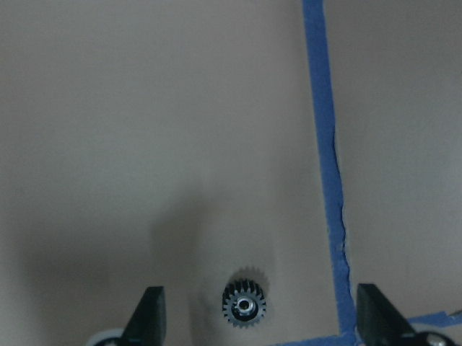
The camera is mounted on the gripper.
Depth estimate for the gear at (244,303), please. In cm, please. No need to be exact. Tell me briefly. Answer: Roughly 18 centimeters from the viewpoint.
